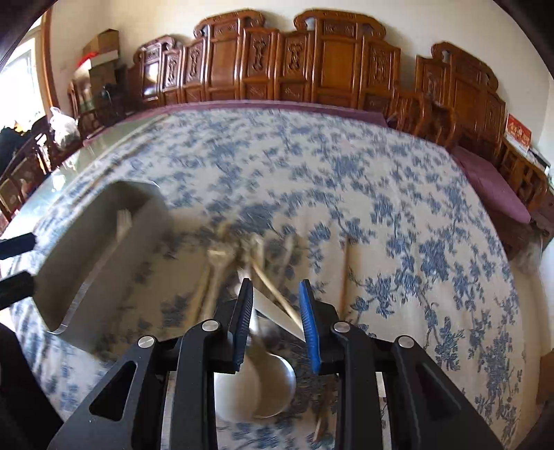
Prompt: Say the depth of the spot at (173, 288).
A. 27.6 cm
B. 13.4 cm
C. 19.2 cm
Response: C.

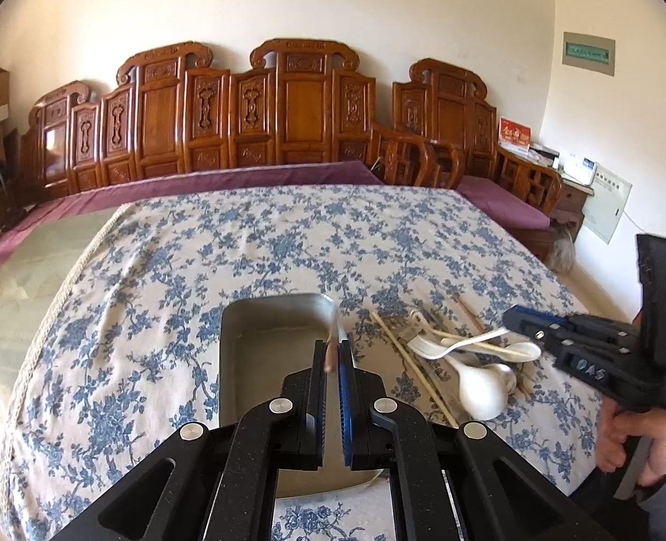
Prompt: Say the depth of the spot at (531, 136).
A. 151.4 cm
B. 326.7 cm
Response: A.

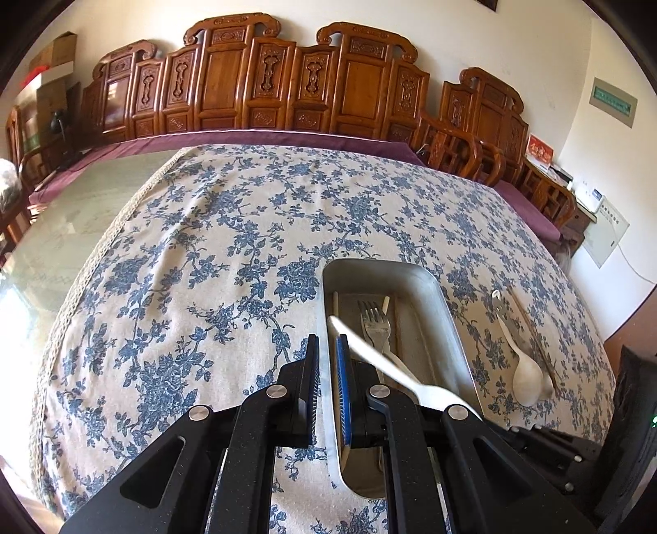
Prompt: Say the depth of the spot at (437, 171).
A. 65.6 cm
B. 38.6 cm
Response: A.

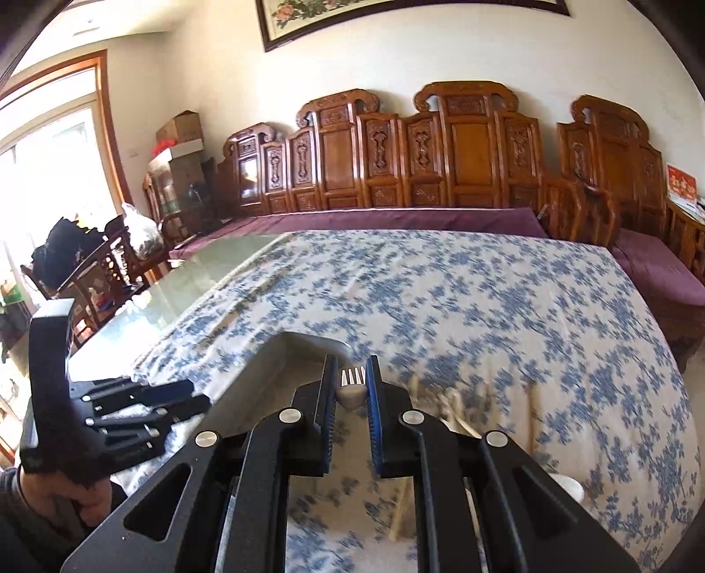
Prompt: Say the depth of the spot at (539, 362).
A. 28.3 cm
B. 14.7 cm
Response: A.

